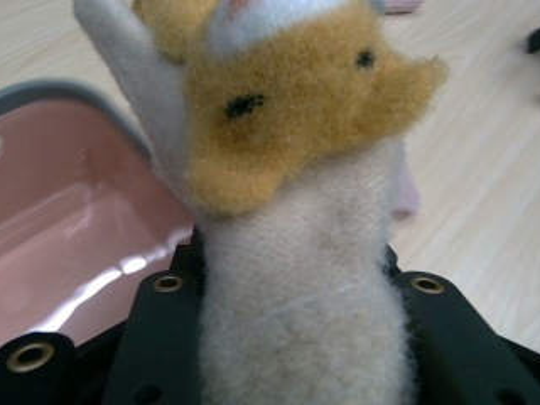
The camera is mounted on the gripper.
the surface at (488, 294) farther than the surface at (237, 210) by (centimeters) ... 20.1
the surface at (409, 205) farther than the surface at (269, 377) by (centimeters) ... 21.6
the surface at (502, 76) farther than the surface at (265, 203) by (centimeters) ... 32.7
